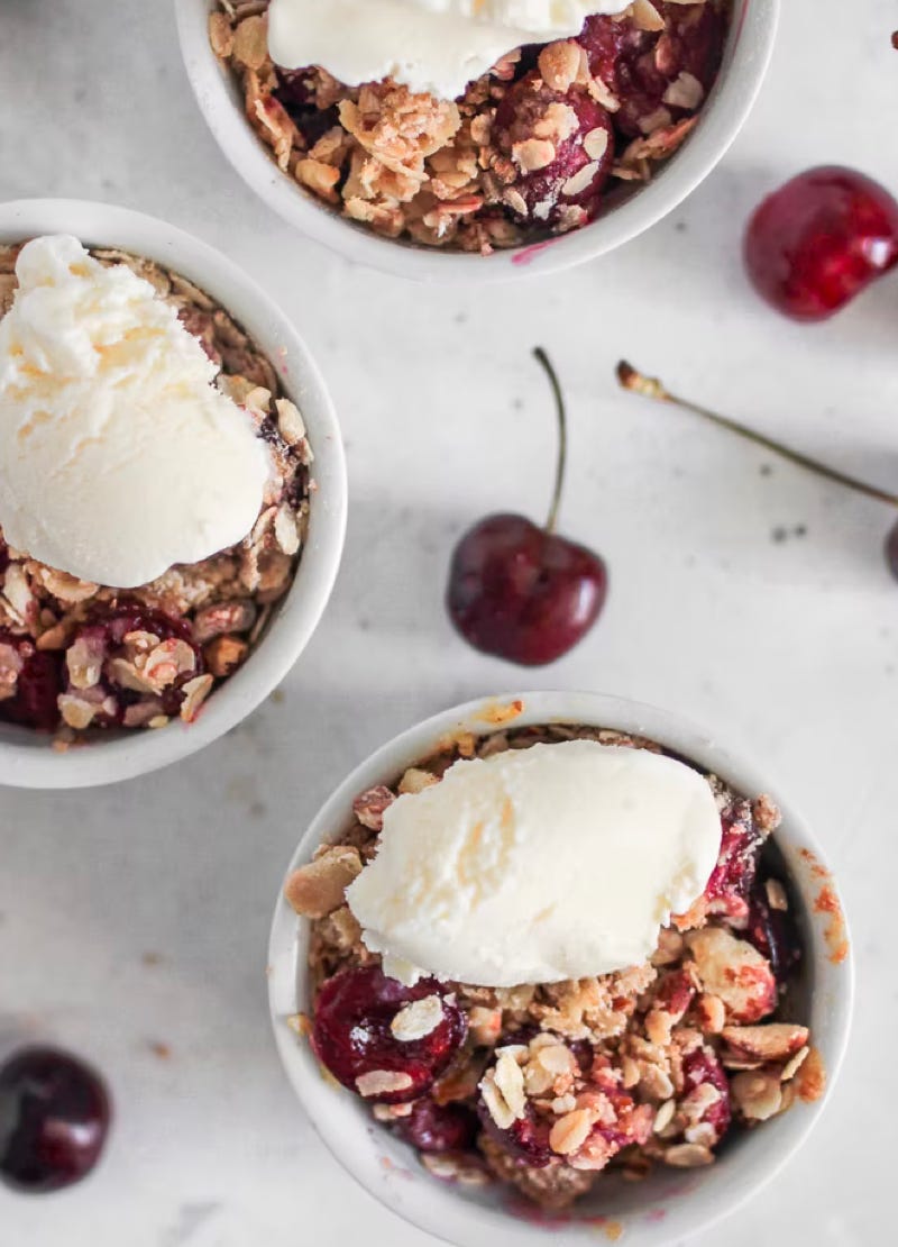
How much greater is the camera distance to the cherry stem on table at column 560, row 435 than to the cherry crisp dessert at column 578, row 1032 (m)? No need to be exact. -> 0.05
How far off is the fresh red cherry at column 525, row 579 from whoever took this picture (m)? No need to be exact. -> 0.35
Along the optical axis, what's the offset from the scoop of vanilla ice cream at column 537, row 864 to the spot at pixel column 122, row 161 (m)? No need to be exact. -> 0.06
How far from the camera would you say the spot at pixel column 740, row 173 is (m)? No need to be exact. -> 0.36
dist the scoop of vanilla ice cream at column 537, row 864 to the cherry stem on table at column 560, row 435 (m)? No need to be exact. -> 0.09
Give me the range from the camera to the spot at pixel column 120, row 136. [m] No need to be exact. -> 0.35
